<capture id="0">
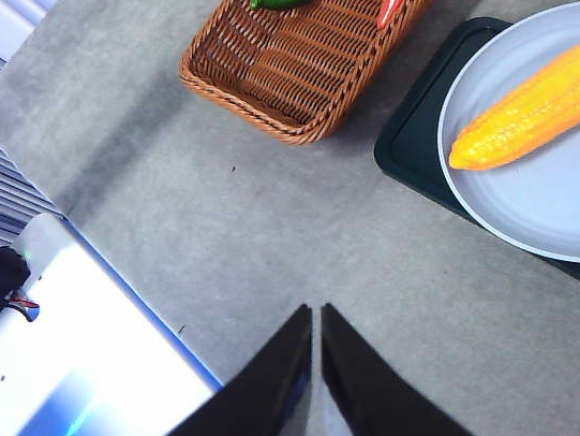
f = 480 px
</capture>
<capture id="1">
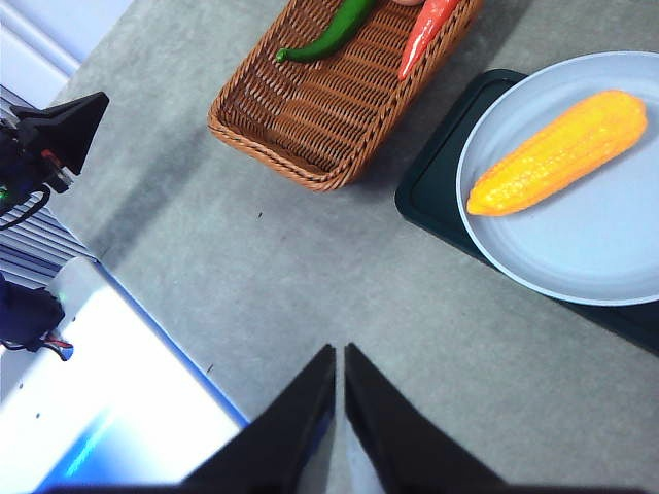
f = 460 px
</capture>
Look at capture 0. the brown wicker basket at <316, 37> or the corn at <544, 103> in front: The corn.
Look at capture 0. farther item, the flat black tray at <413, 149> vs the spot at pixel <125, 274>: The spot at pixel <125, 274>.
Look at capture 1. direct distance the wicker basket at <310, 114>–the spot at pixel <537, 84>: 22.1 centimetres.
